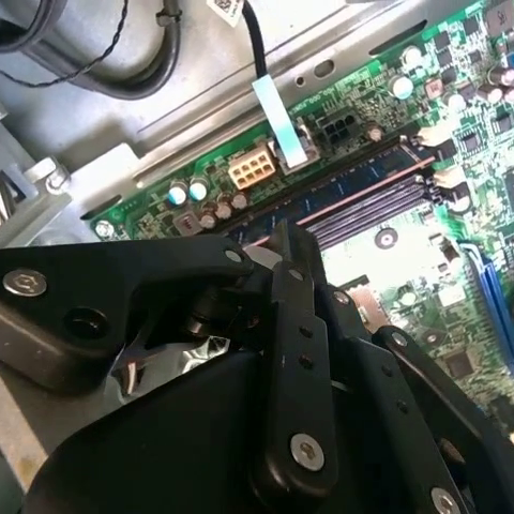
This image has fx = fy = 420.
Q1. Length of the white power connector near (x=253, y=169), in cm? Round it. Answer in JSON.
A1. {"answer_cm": 2}

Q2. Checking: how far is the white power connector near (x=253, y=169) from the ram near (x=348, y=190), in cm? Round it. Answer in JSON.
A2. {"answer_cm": 4}

